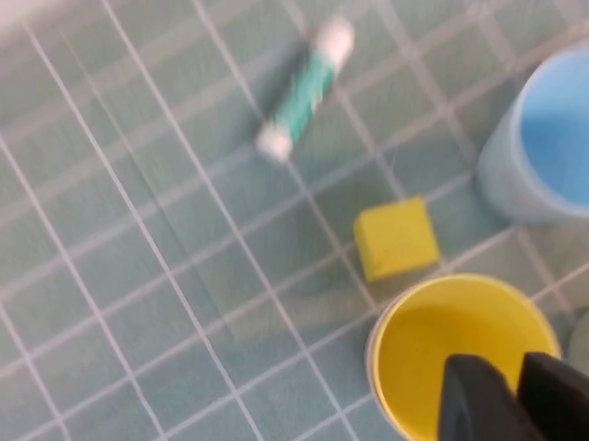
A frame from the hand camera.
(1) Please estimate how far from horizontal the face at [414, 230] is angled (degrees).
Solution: 2 deg.
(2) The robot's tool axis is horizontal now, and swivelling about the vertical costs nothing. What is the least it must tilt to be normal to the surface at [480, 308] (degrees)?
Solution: 9 deg.
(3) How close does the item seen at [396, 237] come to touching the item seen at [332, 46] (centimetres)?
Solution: 5.4 cm.
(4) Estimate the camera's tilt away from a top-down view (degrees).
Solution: 7 deg.
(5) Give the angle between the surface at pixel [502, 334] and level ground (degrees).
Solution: 79 deg.
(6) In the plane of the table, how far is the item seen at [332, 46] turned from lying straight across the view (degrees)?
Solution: 61 deg.
